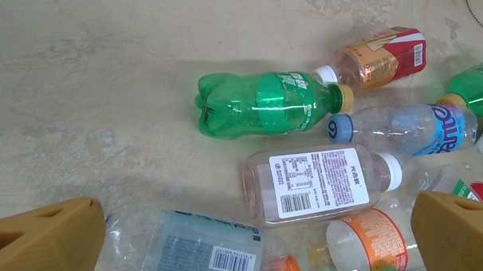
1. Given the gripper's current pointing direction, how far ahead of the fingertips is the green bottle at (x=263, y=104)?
About 17.5 centimeters.
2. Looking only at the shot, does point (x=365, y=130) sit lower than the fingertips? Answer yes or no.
No.
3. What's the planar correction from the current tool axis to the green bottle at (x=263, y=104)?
0.8 centimeters right, then 5.8 centimeters down.
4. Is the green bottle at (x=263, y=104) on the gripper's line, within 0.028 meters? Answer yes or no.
No.
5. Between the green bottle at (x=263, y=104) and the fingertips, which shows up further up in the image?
The green bottle at (x=263, y=104).
